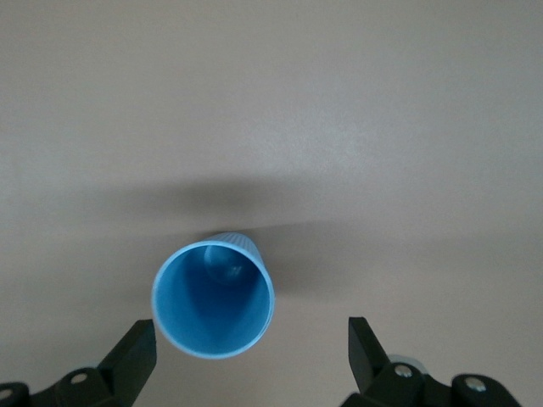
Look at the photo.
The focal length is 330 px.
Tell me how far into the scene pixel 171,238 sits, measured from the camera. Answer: 32.3 cm
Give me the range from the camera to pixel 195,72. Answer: 30.5 cm
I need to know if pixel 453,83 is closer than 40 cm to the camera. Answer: yes
